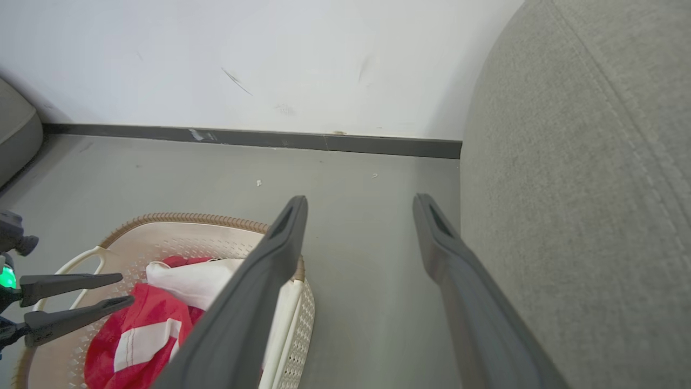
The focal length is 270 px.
- the white wall at pixel [216, 54] camera range: 458 mm.
- the spot at pixel [194, 78] z distance from camera: 514 mm.
- depth excess of the spot at pixel [252, 215] over the spot at pixel [244, 230]: 189 mm.
- 3D dist the white wall at pixel [216, 54] to the spot at pixel [244, 230]: 333 mm.
- the spot at pixel [557, 98] distance from viewpoint: 143 mm.
- camera-to-spot at pixel [459, 101] distance: 413 mm.
- viewer distance to the spot at pixel [447, 161]: 514 mm.
- measured depth of the spot at pixel [123, 350]: 278 mm.
